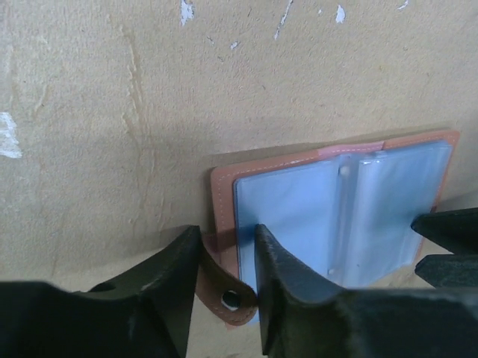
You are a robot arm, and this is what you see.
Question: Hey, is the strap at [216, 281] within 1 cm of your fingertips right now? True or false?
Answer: False.

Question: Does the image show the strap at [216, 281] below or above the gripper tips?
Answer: Below.

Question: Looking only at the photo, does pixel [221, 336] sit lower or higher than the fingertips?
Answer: Lower.

